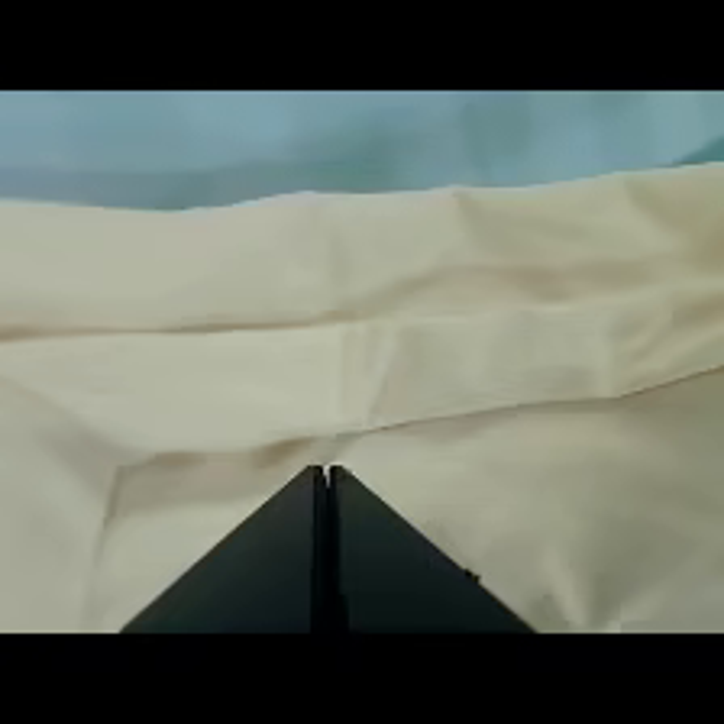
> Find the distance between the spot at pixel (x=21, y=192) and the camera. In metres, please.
About 0.24 m.
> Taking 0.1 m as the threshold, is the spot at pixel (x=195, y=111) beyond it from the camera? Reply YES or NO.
YES
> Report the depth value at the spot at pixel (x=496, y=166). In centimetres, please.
34 cm, roughly.
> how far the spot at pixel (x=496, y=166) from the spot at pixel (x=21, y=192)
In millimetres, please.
Close to 200 mm.
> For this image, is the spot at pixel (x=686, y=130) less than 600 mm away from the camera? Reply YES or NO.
YES
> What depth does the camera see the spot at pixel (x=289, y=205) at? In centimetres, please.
29 cm, roughly.
